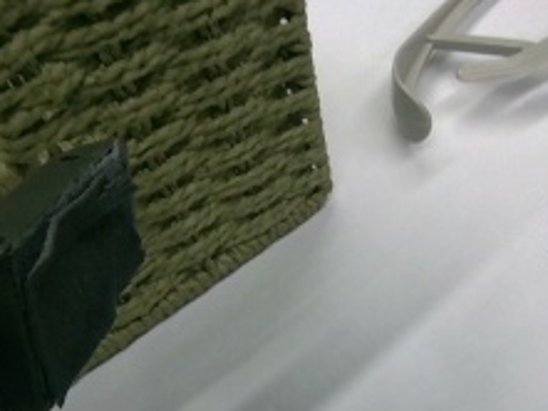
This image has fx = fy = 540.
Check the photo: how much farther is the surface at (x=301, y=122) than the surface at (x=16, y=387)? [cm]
10.3
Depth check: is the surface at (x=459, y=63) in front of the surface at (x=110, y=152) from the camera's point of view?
no
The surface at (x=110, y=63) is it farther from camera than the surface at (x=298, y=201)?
no
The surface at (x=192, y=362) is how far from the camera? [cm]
17.0
